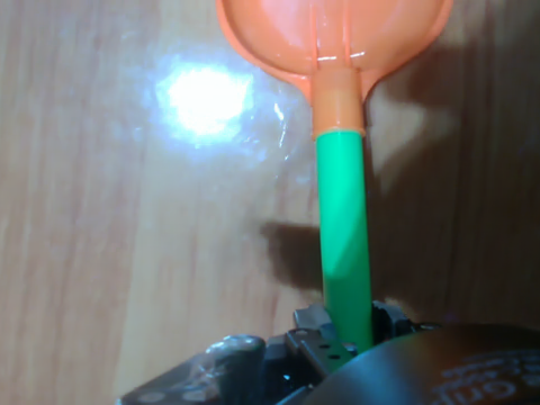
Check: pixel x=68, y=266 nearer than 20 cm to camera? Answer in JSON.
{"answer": false}
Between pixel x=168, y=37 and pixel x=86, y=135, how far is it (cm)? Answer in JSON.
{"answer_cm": 6.8}
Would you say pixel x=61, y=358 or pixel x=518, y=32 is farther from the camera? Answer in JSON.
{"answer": "pixel x=61, y=358"}
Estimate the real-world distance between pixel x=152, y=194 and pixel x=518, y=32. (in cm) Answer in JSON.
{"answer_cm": 20.4}
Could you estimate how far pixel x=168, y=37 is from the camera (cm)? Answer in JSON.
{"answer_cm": 26.1}
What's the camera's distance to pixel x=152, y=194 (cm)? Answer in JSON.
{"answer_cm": 27.8}
